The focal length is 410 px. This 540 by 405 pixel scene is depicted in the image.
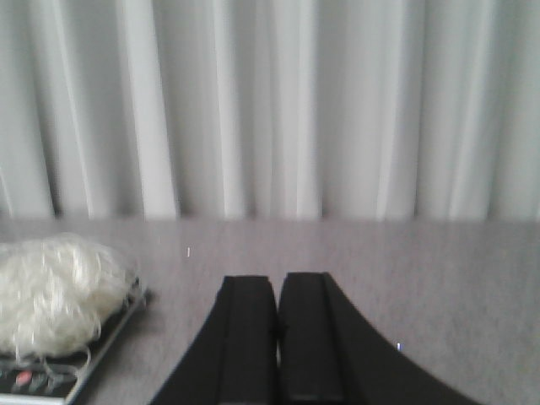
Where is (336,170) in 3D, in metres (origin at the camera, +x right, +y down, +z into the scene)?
(0.121, -0.038, 0.729)

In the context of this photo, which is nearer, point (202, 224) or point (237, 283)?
point (237, 283)

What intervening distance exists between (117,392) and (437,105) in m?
0.599

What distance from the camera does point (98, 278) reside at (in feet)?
1.304

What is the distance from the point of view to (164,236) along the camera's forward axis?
2.213 feet

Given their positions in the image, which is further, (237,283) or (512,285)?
(512,285)

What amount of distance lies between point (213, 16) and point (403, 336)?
1.700ft

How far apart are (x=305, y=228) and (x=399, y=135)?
0.217m

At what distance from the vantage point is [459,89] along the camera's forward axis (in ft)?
2.173

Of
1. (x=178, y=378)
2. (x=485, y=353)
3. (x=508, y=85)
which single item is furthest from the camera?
(x=508, y=85)

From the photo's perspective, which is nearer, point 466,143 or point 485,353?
point 485,353

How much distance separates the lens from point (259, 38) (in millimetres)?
668

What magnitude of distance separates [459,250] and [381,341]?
603 mm

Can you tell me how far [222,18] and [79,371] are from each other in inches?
20.06

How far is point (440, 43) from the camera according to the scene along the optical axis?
2.113 ft

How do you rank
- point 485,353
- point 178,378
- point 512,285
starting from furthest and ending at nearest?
point 512,285 → point 485,353 → point 178,378

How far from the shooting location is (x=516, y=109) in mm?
670

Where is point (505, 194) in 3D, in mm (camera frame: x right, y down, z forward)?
(409, 3, 720)

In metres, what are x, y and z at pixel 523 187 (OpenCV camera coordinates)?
(0.434, -0.008, 0.711)

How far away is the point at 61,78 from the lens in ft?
2.327

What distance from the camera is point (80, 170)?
2.502 ft

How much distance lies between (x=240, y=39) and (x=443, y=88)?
0.332 m

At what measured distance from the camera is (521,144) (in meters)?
0.688
